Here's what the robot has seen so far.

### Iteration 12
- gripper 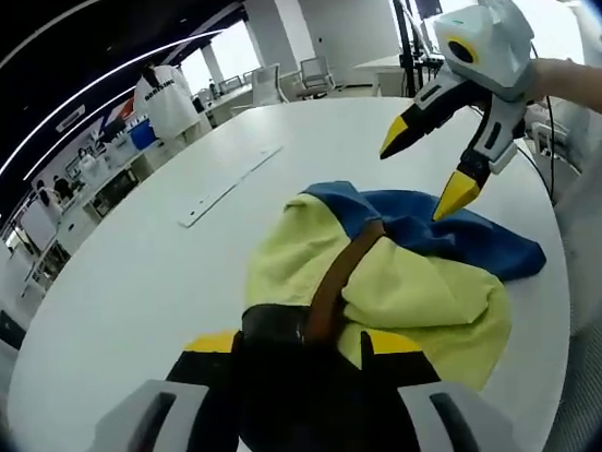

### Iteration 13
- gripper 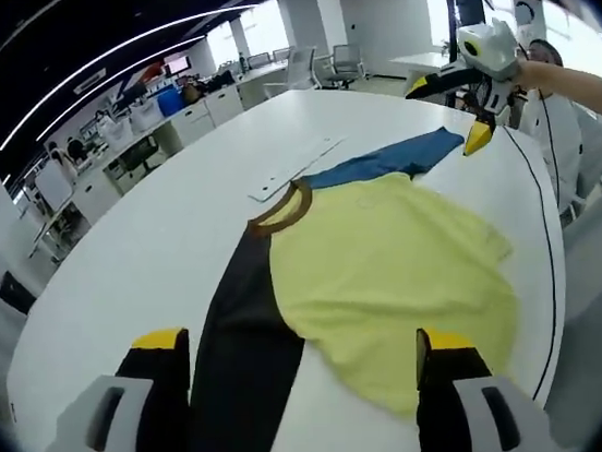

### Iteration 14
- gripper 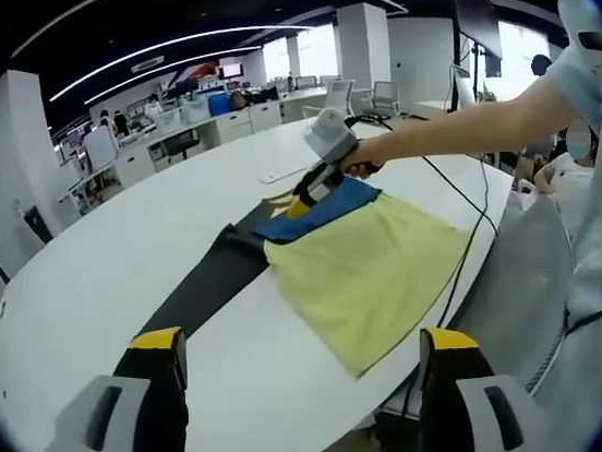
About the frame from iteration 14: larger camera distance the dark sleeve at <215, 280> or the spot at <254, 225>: the spot at <254, 225>

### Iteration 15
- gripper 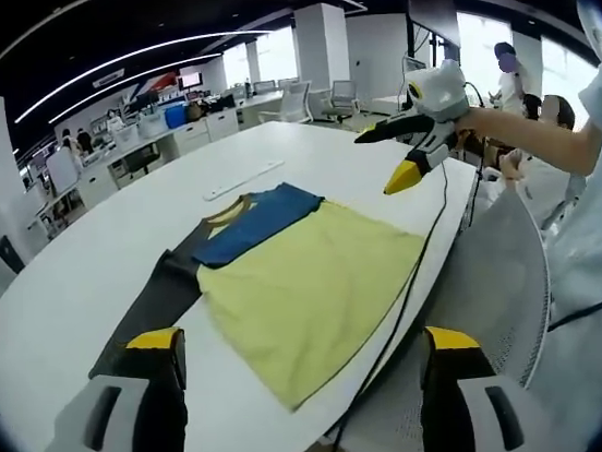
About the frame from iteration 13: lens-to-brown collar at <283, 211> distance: 399 millimeters
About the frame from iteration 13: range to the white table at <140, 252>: 423 millimeters
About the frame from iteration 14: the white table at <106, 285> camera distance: 395 millimeters
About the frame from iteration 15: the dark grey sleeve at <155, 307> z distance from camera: 335 millimeters
